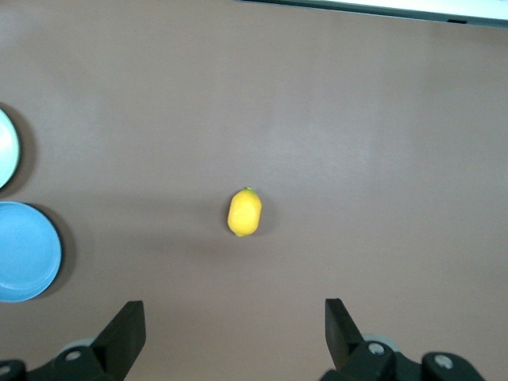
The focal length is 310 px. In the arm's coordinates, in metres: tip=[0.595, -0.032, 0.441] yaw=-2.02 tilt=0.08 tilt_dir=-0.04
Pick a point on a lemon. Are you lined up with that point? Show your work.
Lemon: at (244, 216)
Going straight down, the gripper lands at: (254, 215)
Offset right in the image ≈ -0.019 m
Offset up in the image ≈ -0.002 m
Image right, in the arm's axes = (cos(yaw), sin(yaw)) = (cos(-2.02), sin(-2.02)) = (-0.434, -0.901)
Image up, in the arm's axes = (-sin(yaw), cos(yaw)) = (0.901, -0.434)
Move = offset right · image right + offset up · image up = -0.019 · (-0.434, -0.901) + (-0.002) · (0.901, -0.434) = (0.006, 0.018) m
Target = tip + move = (0.595, -0.032) + (0.006, 0.018) = (0.601, -0.014) m
Length of the move = √(0.006² + 0.018²) = 0.019 m
Lined up (within 0.02 m)? 0.019 < 0.02, so yes
